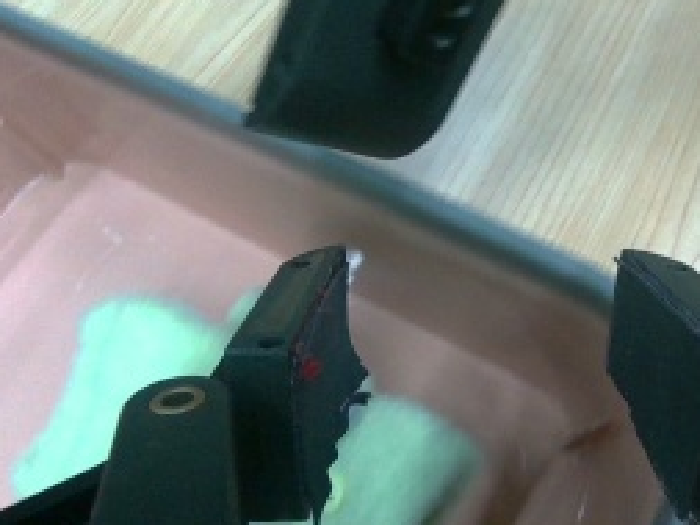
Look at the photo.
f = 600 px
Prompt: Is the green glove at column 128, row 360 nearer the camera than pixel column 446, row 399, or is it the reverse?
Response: The green glove at column 128, row 360.

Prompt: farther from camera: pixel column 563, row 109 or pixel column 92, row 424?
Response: Pixel column 563, row 109.

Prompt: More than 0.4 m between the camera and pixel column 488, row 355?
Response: No.

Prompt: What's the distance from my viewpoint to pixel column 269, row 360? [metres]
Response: 0.076 m.

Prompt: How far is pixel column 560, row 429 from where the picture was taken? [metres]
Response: 0.185 m.

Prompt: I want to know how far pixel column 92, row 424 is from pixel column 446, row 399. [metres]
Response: 0.104 m.

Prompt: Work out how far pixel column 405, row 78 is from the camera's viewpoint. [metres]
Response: 0.076 m.

